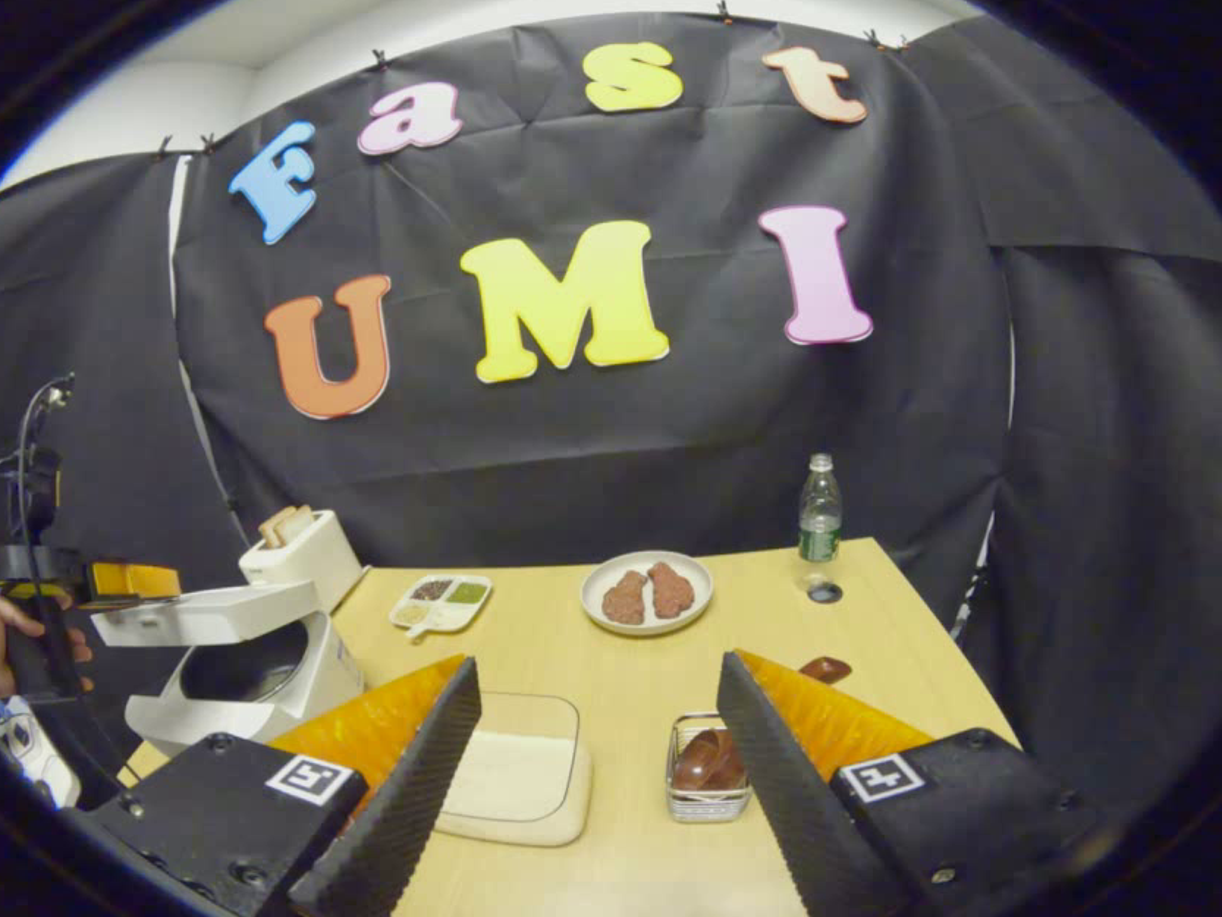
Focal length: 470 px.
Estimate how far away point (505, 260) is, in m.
0.803
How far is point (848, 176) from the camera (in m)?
0.660
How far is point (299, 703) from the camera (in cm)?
34.7
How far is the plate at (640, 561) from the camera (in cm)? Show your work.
Real size ≈ 20.5 cm
Opposite edges: (581, 593), (712, 593)
Size in pixels = 712 - 581 = 131 px
Depth = focal length * real size / size in pixels = 470 * 20.5 / 131 = 73.5 cm
